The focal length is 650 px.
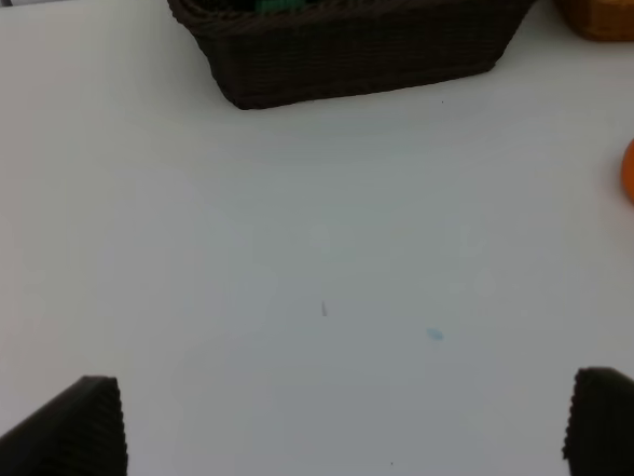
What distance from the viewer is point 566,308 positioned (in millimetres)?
434

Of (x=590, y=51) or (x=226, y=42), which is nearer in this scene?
(x=226, y=42)

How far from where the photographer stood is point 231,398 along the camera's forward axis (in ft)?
1.297

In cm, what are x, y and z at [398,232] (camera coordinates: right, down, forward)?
(5.8, -0.4, 46.7)

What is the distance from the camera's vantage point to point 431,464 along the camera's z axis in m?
0.375

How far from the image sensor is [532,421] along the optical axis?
390 mm

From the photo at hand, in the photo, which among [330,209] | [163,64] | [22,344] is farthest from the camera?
[163,64]

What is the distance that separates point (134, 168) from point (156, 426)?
20.1 cm

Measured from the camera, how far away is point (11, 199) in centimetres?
47.8

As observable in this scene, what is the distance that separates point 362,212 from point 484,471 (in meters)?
0.192

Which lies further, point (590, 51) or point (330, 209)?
point (590, 51)

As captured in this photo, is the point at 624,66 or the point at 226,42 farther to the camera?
the point at 624,66

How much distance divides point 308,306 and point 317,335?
0.86 inches

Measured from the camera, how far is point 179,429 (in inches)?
15.16

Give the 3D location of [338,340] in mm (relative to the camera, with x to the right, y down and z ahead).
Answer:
(13, 65, 418)

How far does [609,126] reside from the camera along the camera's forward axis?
0.529 meters

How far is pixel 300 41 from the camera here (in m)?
0.477

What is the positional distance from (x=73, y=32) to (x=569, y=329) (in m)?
0.475

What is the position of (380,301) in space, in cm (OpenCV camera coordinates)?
(4.2, 4.2, 43.4)

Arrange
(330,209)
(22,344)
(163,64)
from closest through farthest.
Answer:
(22,344), (330,209), (163,64)

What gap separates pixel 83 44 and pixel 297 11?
227 mm

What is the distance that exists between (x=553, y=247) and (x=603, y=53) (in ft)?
0.737

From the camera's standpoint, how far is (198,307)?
43.1cm
